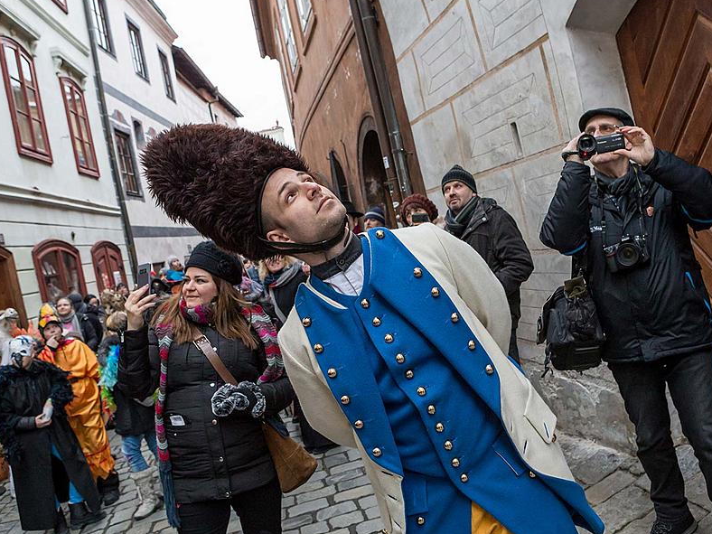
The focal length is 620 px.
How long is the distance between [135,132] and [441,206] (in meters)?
15.4

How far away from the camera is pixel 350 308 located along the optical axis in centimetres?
172

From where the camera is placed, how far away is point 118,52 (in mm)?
18128

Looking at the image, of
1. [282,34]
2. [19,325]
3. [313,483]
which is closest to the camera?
[313,483]

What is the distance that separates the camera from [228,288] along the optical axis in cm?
312

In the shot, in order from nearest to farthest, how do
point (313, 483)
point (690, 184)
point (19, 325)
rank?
1. point (690, 184)
2. point (313, 483)
3. point (19, 325)

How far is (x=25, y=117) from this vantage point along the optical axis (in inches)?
456

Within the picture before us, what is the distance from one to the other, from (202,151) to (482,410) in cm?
110

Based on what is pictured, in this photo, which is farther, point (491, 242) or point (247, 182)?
point (491, 242)

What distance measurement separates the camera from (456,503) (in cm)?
164

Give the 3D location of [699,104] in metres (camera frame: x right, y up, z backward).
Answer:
(1.83, 0.87, -3.25)

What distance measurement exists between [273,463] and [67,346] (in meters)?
3.10

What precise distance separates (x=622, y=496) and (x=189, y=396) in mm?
2417

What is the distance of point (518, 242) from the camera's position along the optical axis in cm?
404

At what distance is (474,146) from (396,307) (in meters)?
3.75

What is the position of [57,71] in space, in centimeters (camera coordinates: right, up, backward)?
(-643, 421, -1349)

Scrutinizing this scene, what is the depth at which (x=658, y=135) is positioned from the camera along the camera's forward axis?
3.60m

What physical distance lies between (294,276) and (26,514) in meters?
2.77

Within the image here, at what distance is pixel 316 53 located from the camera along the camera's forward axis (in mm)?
11655

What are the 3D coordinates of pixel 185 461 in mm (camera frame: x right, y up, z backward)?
(-791, -903, -2901)

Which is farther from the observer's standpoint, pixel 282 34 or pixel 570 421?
pixel 282 34

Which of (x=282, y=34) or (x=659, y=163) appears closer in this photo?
(x=659, y=163)

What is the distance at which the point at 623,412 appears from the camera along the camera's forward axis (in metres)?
3.92
